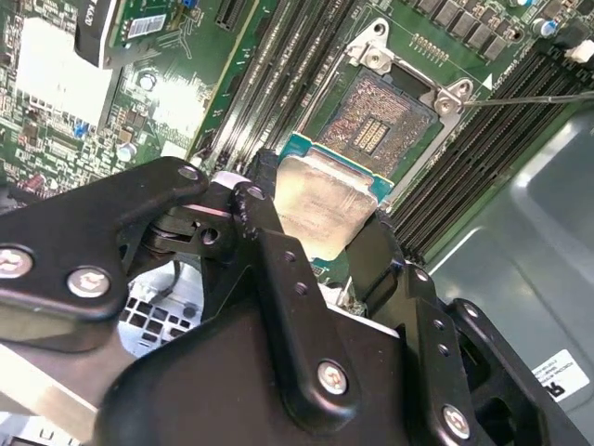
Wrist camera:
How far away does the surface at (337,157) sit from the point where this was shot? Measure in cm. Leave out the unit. 13.6
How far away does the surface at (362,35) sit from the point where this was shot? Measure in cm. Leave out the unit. 18.2
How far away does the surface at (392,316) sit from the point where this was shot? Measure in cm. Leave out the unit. 10.5
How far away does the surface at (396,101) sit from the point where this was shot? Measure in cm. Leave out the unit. 19.6
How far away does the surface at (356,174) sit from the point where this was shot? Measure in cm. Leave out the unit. 13.8
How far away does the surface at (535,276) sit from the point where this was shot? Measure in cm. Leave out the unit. 18.3
